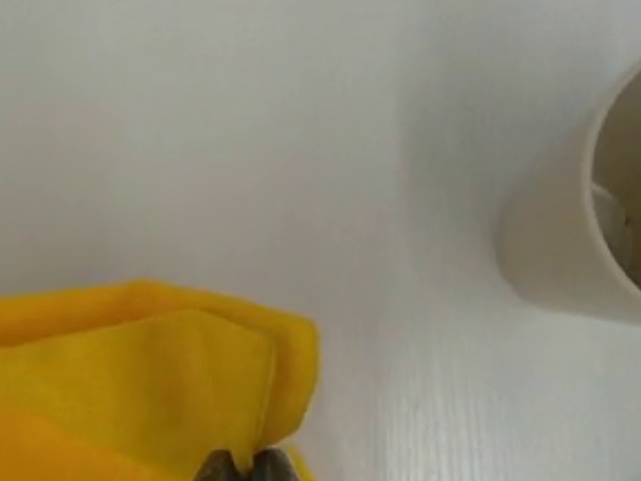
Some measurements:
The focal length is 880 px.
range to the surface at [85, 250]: 36.2 centimeters
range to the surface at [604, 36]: 39.8 centimeters
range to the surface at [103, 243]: 36.3 centimeters
